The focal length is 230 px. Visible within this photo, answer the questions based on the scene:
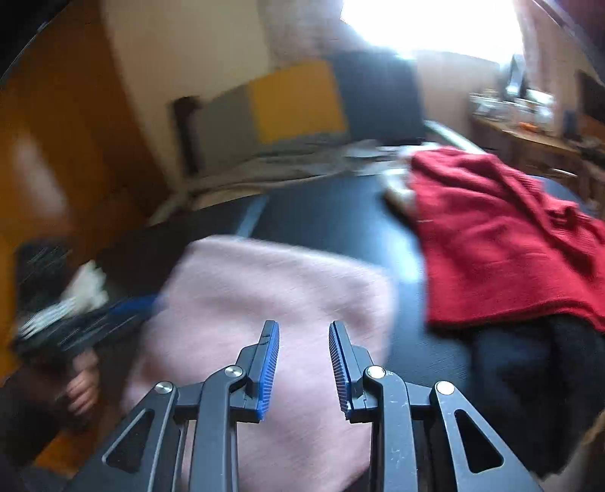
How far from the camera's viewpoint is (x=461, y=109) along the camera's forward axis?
81.5cm

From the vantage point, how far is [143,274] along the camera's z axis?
0.505 meters

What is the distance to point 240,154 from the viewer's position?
3.352ft

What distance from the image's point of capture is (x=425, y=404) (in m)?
0.060

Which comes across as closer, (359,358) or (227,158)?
(359,358)

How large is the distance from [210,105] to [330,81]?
23.82 inches

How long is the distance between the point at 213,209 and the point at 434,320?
61.3 centimetres

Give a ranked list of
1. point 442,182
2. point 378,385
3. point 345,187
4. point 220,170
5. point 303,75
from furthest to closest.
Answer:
point 220,170 → point 303,75 → point 345,187 → point 442,182 → point 378,385

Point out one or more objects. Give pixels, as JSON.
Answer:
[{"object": "wooden sideboard", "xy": [529, 147]}, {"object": "orange-brown wooden panel", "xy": [57, 150]}, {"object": "pink sweater", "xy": [272, 302]}]

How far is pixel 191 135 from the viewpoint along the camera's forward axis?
3.379 ft

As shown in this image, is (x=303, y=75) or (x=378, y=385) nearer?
(x=378, y=385)

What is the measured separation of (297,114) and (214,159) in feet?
1.613

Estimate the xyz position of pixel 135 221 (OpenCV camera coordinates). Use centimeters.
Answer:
(-103.8, -24.1, 118.5)

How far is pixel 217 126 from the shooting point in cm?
97.3

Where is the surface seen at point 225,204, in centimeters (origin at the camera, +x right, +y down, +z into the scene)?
(-21.7, -15.9, 63.2)

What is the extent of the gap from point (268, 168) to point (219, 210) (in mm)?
393

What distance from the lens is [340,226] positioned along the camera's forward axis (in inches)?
16.62

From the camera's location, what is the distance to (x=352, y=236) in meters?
0.394
